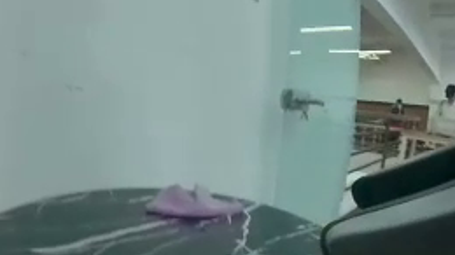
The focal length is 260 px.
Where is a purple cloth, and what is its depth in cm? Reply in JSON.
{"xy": [196, 203], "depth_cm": 64.0}
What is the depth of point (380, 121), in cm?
356.6
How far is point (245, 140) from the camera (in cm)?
105.6
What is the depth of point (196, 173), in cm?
93.1
